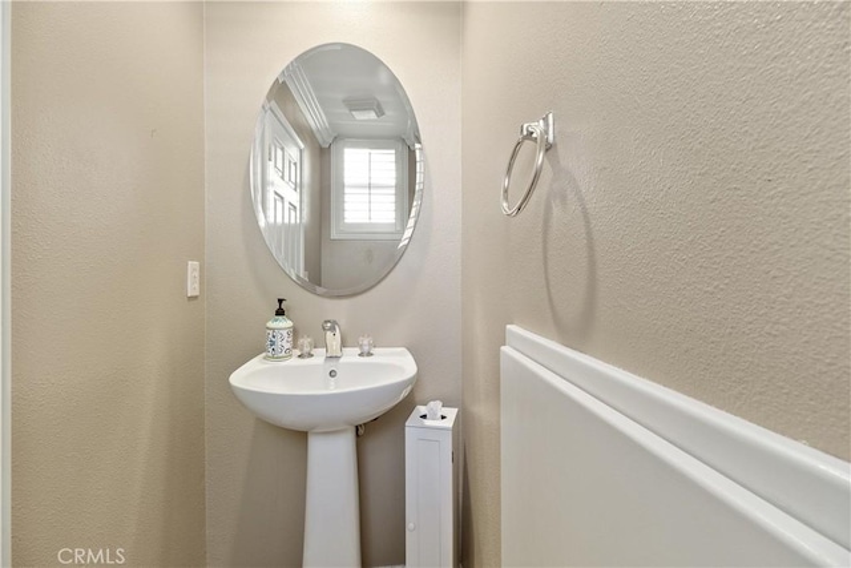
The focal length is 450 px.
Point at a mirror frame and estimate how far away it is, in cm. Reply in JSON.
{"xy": [411, 206], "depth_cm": 148.7}
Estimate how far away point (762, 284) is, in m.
0.467
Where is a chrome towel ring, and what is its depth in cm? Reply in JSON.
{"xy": [541, 148], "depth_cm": 74.9}
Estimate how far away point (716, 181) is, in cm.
50.3
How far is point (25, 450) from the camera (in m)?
0.840
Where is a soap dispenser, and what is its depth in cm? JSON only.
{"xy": [279, 335], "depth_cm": 134.5}
